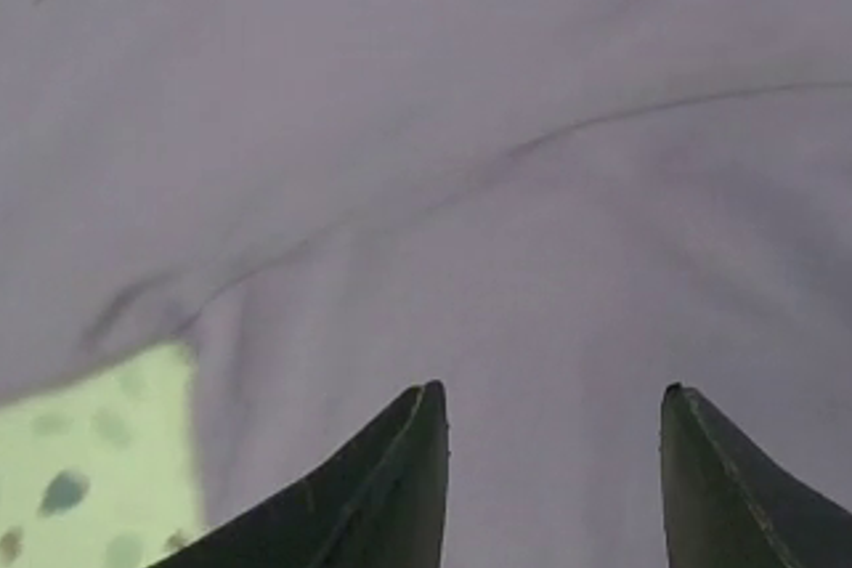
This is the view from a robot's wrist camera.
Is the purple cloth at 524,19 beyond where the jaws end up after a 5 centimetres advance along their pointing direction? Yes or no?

Yes

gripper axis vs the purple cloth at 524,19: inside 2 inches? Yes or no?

Yes

